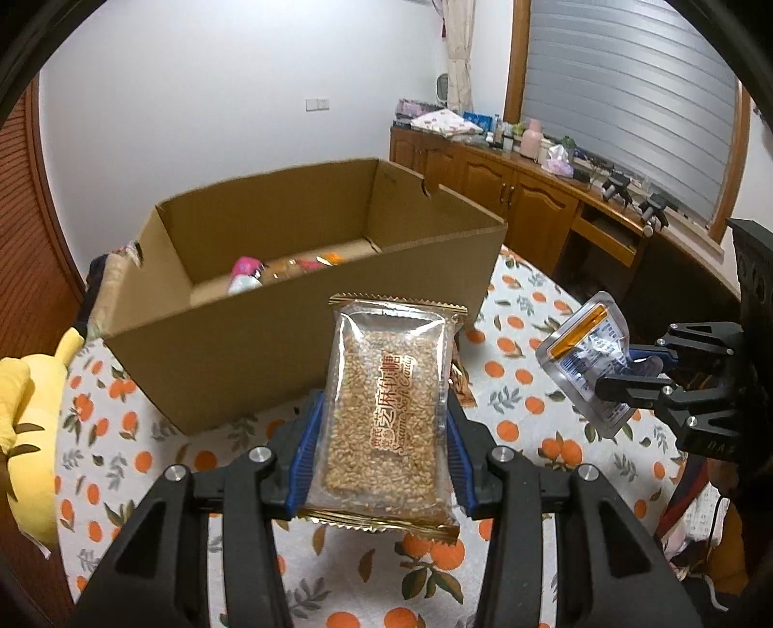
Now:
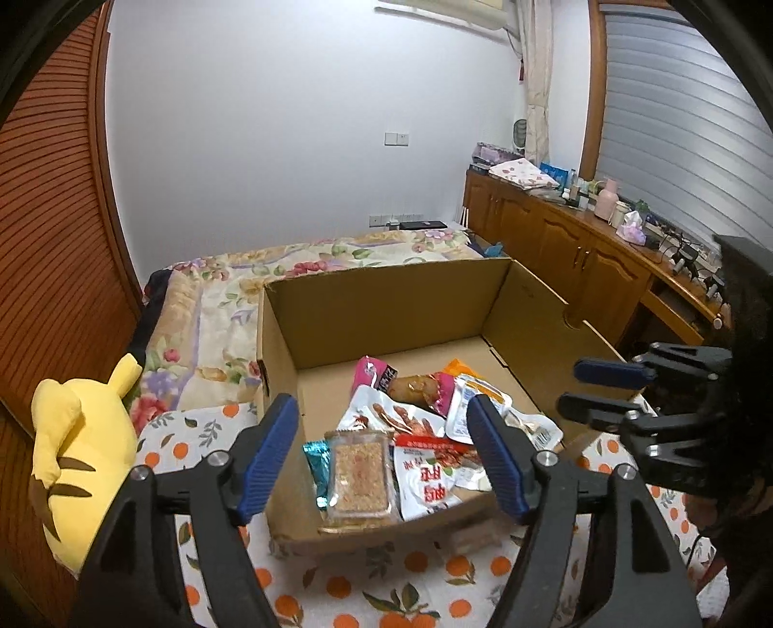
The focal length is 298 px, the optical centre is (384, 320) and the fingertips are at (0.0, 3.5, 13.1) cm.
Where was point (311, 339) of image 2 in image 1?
[201, 250]
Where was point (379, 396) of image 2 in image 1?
[250, 282]
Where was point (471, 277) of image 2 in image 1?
[339, 177]
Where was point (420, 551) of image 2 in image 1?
[281, 419]
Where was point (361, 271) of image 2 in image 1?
[234, 182]
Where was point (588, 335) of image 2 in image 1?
[447, 201]
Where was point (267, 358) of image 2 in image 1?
[145, 244]
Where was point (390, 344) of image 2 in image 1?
[274, 249]
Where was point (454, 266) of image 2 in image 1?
[320, 168]
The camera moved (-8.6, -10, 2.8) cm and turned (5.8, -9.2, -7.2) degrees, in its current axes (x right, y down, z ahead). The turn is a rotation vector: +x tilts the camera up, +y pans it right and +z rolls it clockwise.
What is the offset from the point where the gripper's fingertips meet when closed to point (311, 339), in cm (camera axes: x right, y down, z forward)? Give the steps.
Match in image 1: (201, 250)
Lens distortion: too large to triangulate
Depth ~ 32.8 cm
Right of the camera ~ -8.2 cm
Down from the camera ~ 2.1 cm
Offset = (right, down, depth) - fingertips = (-8.2, 2.1, 32.8) - (0.0, 3.5, 13.1) = (-8.2, -1.4, 19.7) cm
Would the fingertips close on that exact spot? no
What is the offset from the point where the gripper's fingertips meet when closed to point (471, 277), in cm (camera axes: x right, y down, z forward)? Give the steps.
Match in image 1: (339, 177)
Lens distortion: too large to triangulate
Depth ~ 35.0 cm
Right of the camera ~ 10.7 cm
Down from the camera ~ -5.4 cm
Offset = (right, down, depth) - fingertips = (10.7, -5.4, 35.0) - (0.0, 3.5, 13.1) = (10.7, -8.9, 21.9) cm
Would the fingertips close on that exact spot? no
